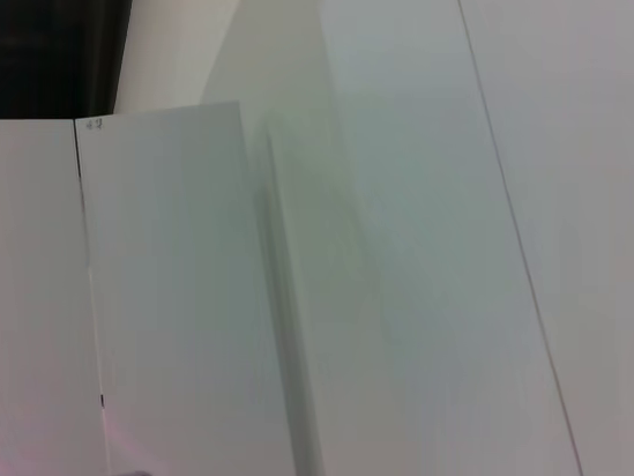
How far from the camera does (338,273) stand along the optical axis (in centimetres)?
122.3

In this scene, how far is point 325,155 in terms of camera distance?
4.055 feet

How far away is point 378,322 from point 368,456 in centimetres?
24.0

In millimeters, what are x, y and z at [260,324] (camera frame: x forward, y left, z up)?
(1436, 116, -177)

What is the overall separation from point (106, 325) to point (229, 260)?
27.3 centimetres

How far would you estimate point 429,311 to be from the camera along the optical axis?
3.095ft

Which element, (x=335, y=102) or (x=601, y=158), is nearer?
(x=601, y=158)

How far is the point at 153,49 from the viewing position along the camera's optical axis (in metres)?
2.641

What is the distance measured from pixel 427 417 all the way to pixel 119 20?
2.512 m

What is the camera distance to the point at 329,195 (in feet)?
4.049

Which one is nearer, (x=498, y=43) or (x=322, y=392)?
(x=498, y=43)

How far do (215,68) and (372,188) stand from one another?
0.931 meters

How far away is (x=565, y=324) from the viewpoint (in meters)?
0.703

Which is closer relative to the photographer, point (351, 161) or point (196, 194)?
point (351, 161)

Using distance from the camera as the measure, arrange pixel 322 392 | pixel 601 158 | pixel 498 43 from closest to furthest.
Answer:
pixel 601 158 → pixel 498 43 → pixel 322 392

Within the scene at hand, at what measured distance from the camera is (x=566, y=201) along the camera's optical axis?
0.690 metres

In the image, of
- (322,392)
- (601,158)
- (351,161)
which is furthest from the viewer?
(322,392)

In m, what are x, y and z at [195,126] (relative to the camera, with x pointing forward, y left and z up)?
(1.541, 0.266, 0.245)

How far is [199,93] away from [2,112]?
2172 millimetres

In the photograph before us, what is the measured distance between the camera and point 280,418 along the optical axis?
1.395 m

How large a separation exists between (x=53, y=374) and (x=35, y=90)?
275.1 cm

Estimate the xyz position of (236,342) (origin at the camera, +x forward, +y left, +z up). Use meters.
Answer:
(1.421, 0.164, -0.213)

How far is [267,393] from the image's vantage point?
1.404 meters
